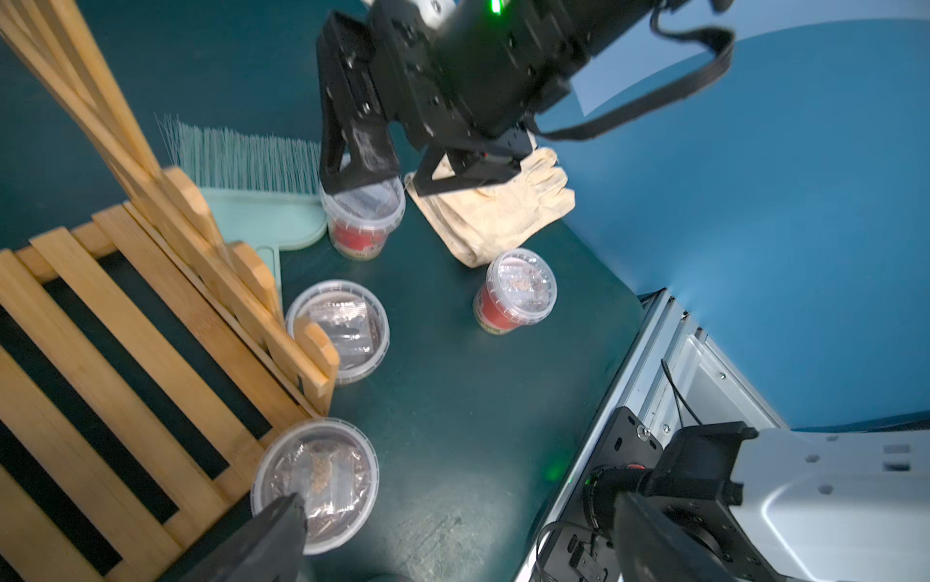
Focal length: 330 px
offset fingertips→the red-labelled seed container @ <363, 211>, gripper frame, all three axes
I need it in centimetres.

8 centimeters left / 4 centimeters up / 20 centimeters forward

